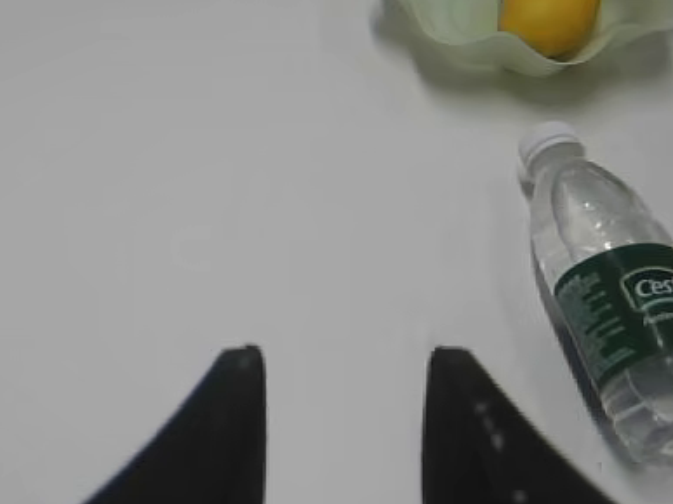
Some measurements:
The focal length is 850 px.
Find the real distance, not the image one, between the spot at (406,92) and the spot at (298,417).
Around 228 mm
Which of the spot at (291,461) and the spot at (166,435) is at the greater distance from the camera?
The spot at (291,461)
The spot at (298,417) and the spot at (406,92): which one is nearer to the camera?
The spot at (298,417)
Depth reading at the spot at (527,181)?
Around 474 mm
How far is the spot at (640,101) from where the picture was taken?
Around 518 mm
